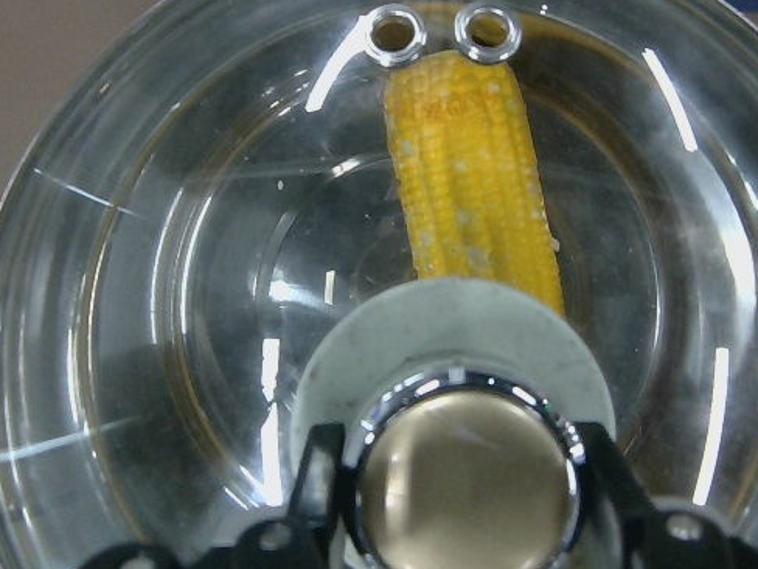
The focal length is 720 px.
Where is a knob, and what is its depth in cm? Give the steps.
Pixel: (462, 484)
Edges: (359, 481), (575, 481)
Apparent size = 575 − 359 = 216 px
Actual size ≈ 3.8 cm
Distance from the camera = focal length × actual size ÷ apparent size = 720 × 3.8 ÷ 216 = 12.7 cm
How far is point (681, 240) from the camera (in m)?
0.25
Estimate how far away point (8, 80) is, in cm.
32.5
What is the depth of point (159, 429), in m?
0.23
